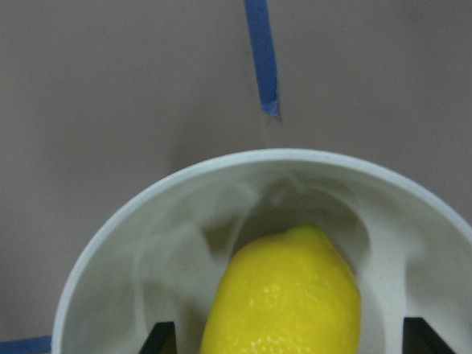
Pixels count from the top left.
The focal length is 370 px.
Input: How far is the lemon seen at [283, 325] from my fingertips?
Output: 37 millimeters
